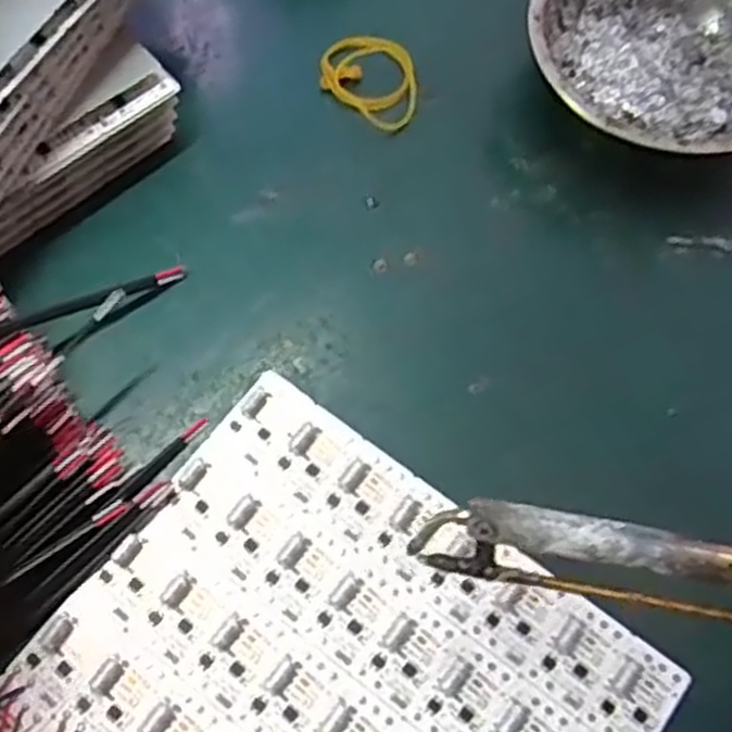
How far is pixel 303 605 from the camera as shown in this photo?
0.327m

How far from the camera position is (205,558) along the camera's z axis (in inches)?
12.97

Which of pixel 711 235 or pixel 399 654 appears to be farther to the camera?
pixel 711 235

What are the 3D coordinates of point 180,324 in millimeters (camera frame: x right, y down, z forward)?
(-81, -18, 369)

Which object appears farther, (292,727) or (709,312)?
(709,312)

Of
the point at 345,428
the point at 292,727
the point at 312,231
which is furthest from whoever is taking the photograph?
the point at 312,231

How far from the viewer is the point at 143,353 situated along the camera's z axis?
36.5 centimetres

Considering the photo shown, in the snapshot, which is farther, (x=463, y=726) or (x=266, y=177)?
(x=266, y=177)

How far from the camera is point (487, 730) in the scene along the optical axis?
1.035 ft

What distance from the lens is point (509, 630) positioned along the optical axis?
33.3 centimetres

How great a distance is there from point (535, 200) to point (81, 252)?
0.691 feet

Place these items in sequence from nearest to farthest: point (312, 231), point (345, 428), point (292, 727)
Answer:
point (292, 727), point (345, 428), point (312, 231)

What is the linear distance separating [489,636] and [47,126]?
0.275 metres

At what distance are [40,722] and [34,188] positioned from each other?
22.0 centimetres

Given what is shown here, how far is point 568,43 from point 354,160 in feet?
0.389

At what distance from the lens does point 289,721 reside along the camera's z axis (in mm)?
308

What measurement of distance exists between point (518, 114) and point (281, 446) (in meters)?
0.211

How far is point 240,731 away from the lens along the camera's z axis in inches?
11.98

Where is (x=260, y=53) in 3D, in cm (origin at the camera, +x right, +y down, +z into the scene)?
(-5.4, -15.4, 43.3)

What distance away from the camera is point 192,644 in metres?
0.315

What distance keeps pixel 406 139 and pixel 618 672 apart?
25.5 centimetres

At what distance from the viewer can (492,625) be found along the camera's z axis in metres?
0.333

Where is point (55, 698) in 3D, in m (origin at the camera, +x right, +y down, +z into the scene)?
(-0.115, 0.124, 0.301)
